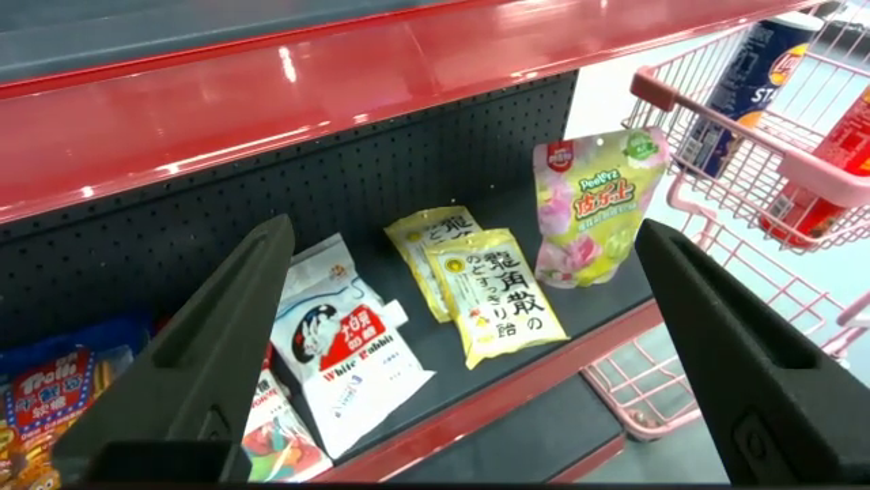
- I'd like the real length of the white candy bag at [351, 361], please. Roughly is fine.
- 23cm.
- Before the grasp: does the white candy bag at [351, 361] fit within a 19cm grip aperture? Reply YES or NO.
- YES.
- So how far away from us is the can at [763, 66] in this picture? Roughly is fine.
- 52cm.
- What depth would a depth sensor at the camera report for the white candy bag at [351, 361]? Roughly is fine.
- 50cm.
